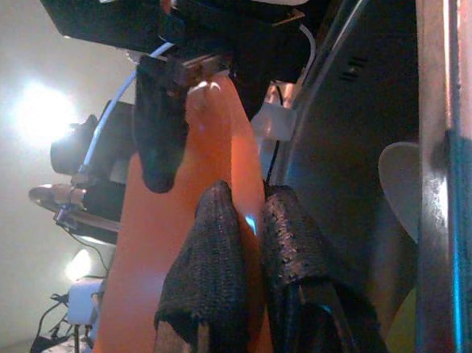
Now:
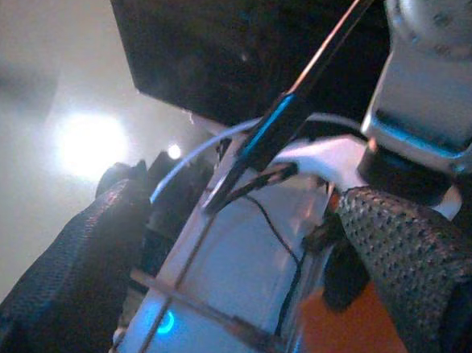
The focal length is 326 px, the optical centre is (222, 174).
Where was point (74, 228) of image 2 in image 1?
on the gripper
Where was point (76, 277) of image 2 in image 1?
on the gripper
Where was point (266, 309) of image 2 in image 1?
hidden
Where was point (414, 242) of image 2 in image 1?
on the gripper
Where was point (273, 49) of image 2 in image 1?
out of view
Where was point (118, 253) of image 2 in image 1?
on the gripper
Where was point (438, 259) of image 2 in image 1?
on the gripper
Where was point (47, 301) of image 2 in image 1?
on the gripper
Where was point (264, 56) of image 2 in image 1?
out of view
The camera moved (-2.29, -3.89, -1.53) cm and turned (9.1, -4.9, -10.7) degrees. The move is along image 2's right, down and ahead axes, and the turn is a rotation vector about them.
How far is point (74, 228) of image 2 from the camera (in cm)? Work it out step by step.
Same point in image 1: it moves with the camera, so can't triangulate
Depth by eye ≈ 7.3 cm
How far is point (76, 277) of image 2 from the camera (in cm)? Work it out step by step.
Same point in image 1: it moves with the camera, so can't triangulate
Depth by eye ≈ 6.4 cm
